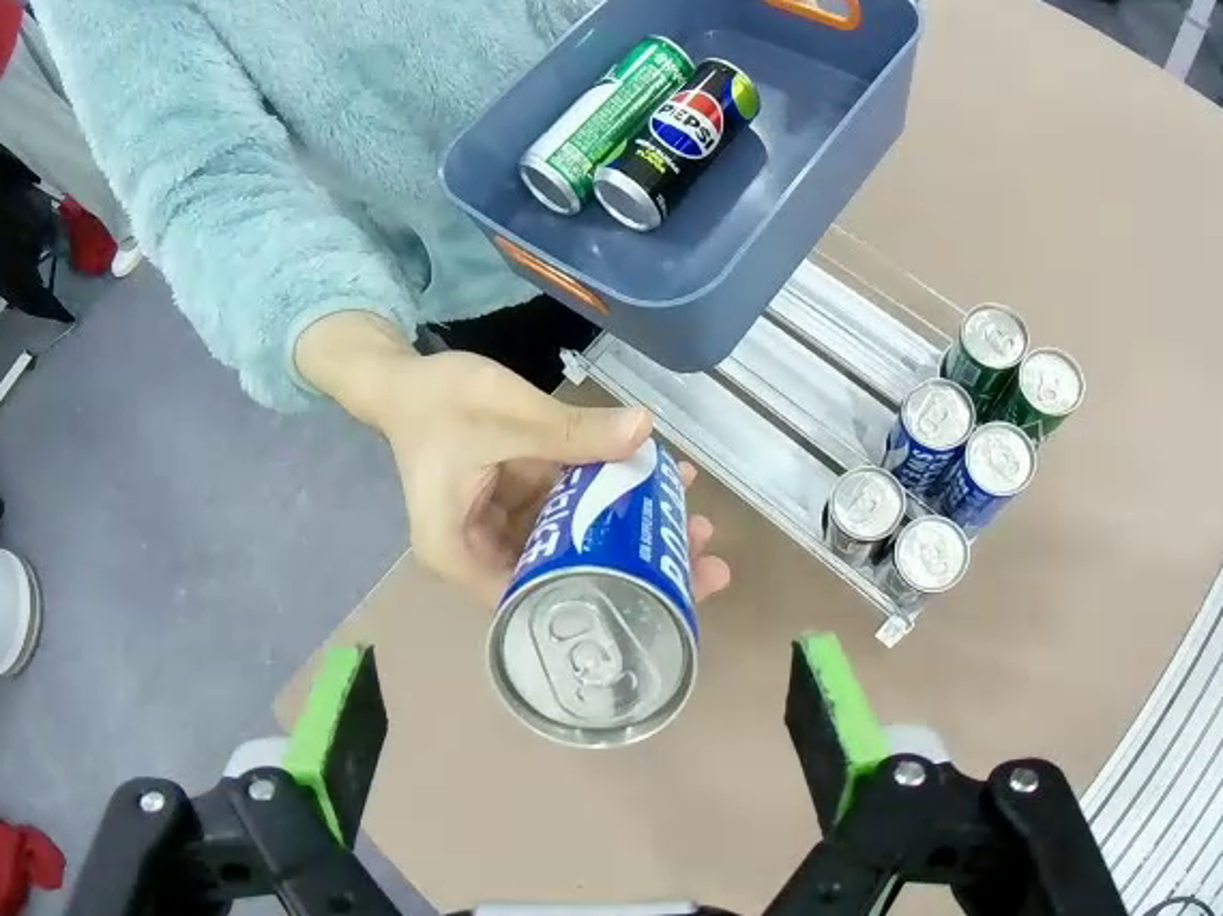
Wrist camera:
Question: Not the length, the width: how wide is the Pepsi can at (x=700, y=119), in cm? Number only.
Answer: 4.6

Question: Depth reading at the green can at (x=985, y=352), in cm? Number only.
Answer: 49.5

